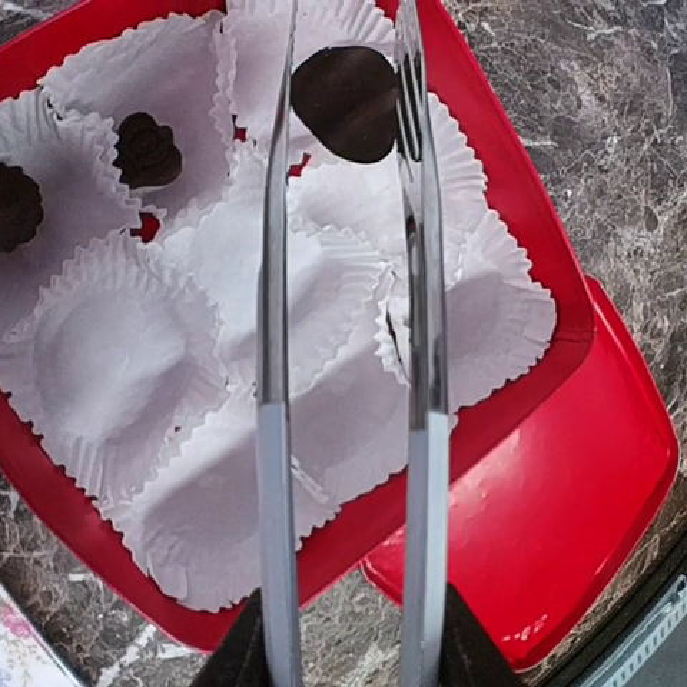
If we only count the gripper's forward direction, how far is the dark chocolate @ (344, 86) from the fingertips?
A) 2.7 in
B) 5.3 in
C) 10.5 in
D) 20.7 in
A) 2.7 in
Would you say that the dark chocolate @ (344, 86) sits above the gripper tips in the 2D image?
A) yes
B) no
A) yes
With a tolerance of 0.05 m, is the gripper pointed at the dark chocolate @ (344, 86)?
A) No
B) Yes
A) No
